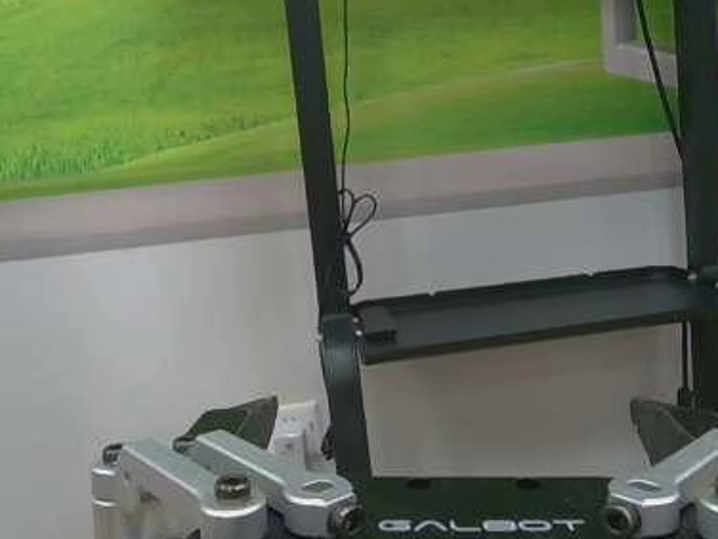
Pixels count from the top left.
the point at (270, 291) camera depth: 108.8 cm
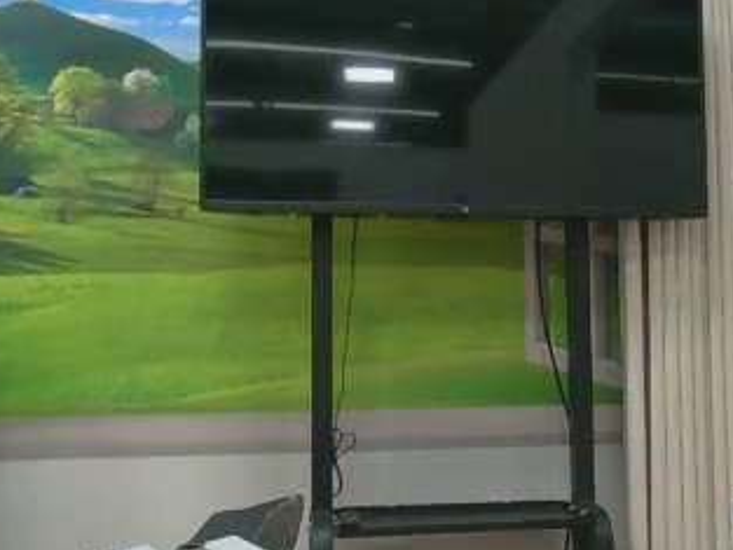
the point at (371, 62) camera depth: 170.3 cm
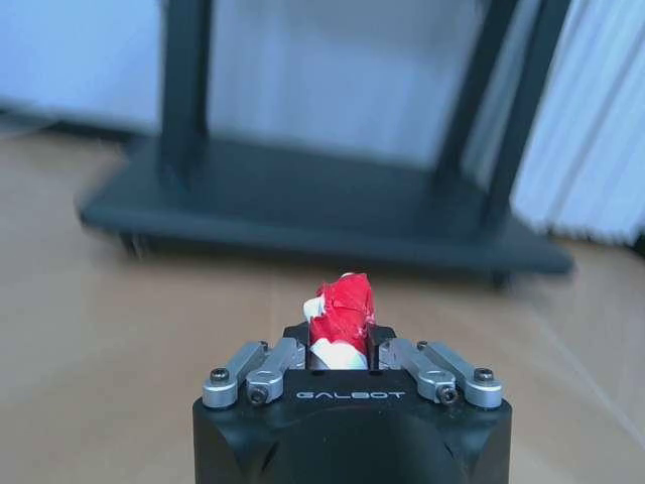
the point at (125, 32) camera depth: 75.9 cm
